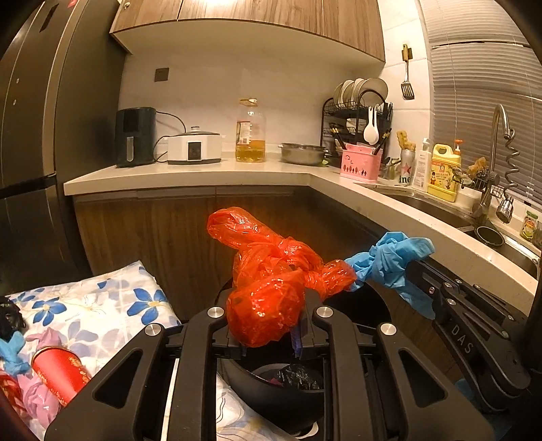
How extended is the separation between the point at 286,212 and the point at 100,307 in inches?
27.04

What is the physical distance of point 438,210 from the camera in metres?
0.608

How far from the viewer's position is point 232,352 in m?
0.067

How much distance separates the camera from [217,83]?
1.011 meters

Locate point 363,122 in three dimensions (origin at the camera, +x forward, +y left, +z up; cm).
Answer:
(90.0, -47.6, 50.3)

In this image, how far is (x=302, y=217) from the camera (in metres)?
0.834

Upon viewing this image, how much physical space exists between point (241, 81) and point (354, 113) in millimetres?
685

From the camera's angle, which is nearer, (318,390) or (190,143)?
(318,390)

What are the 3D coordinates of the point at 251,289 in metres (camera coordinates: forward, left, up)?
(0.077, 0.007, -0.026)

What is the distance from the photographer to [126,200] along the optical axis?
62.2 cm

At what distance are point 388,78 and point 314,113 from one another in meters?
0.553

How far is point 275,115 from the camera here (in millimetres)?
1177

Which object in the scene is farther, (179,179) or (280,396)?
(179,179)

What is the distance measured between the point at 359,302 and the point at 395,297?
180mm

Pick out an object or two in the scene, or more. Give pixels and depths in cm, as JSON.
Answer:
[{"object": "counter", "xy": [203, 173], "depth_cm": 65.6}, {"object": "steel bowl", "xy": [303, 153], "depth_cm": 106.1}, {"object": "pink caddy", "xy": [360, 165], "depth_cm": 71.0}, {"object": "dish rack", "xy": [358, 112], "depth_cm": 88.8}, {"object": "floral cloth", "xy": [101, 305], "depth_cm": 26.8}, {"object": "oil bottle", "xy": [250, 132], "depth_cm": 96.9}]

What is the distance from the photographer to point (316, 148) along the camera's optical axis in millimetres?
1058

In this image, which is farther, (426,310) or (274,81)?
(274,81)

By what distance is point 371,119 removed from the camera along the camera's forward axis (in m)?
0.838
